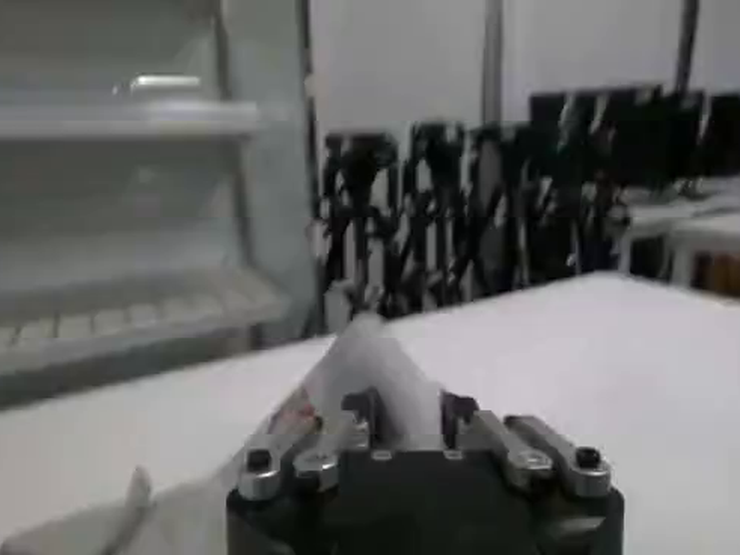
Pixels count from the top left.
For this image, determine the depth of the spot at (516, 45). 6.3 ft
From the camera's point of view, is the spot at (159, 183) or the spot at (593, 361) farther away? the spot at (159, 183)
please estimate depth for the spot at (480, 356) 1.9 ft
What is the Euclidean distance between the spot at (335, 285) and the spot at (97, 380)? 2.1 ft
What's the camera depth reading for the spot at (335, 285)? 4.5 ft
